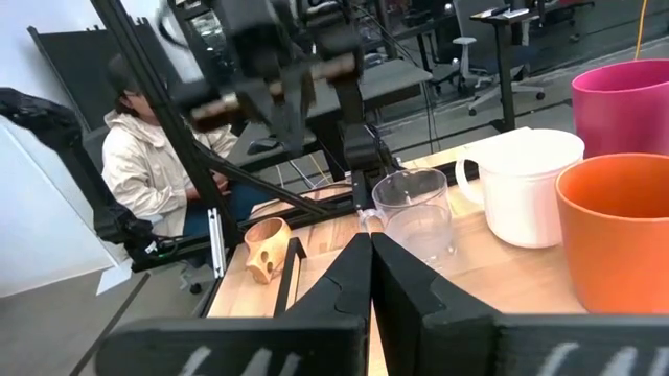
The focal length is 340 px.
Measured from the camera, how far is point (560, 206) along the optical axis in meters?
0.224

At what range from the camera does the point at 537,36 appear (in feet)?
11.378

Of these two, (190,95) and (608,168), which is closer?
(608,168)

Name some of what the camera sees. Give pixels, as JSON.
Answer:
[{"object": "clear glass", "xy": [415, 213]}]

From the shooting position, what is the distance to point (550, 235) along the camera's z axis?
306 millimetres

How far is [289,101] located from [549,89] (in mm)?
3914

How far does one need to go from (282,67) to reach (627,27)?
15.114 feet

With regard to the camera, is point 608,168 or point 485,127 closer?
point 608,168

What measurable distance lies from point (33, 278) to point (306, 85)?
4.276 meters

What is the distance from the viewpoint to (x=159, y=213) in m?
1.460

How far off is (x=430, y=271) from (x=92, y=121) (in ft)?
11.613

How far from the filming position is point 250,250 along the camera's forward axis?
671 mm

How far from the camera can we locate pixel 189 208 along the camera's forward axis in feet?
5.219

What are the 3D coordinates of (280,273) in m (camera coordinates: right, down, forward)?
(-0.119, 0.165, 0.668)

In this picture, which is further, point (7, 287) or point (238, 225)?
point (7, 287)

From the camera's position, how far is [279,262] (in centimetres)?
67.4

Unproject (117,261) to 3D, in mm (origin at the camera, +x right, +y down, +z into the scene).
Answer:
(-2164, 701, 3250)

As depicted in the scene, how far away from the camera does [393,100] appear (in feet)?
3.779
